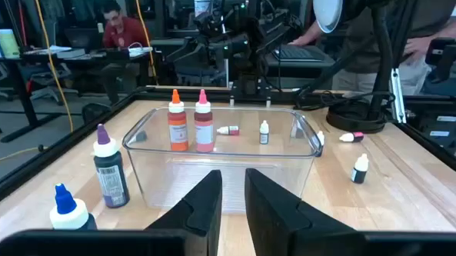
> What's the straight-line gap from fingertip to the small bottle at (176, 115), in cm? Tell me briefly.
Roughly 36.4 cm.
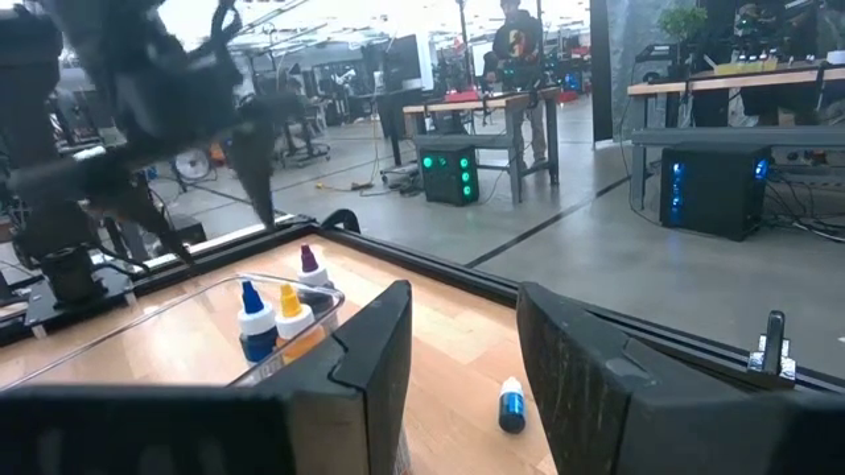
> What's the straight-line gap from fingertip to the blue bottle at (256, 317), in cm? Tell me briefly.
Roughly 25.3 cm.
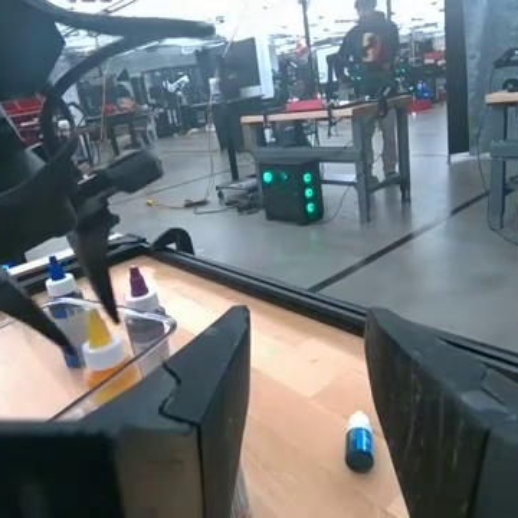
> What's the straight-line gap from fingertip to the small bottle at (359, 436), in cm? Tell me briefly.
Roughly 23.5 cm.
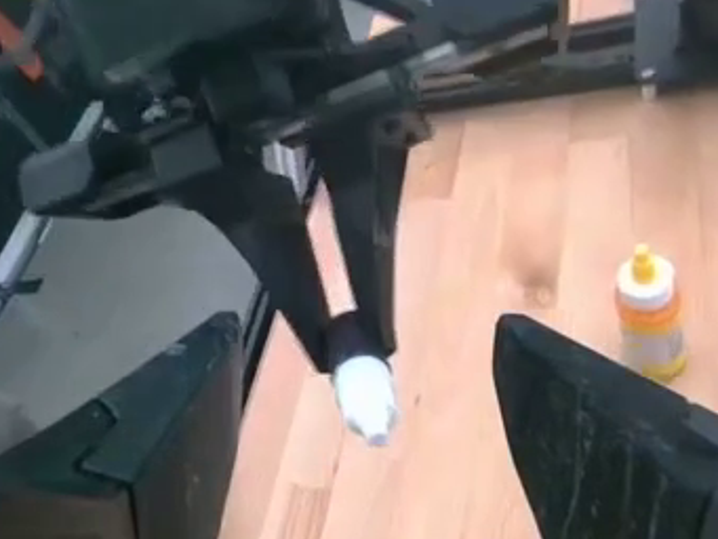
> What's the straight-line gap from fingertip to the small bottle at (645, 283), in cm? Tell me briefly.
Roughly 31.0 cm.
